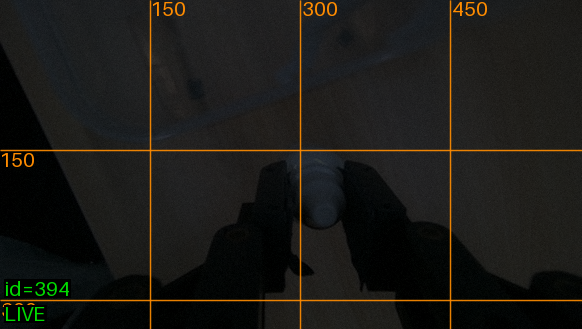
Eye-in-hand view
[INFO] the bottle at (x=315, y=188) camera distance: 9 centimetres
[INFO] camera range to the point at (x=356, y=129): 24 centimetres
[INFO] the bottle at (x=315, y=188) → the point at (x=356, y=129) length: 15 centimetres
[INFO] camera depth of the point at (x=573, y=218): 26 centimetres
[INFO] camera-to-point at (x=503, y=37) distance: 23 centimetres
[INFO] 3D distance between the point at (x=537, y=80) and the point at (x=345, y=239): 20 centimetres
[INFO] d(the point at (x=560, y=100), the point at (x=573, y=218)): 10 centimetres
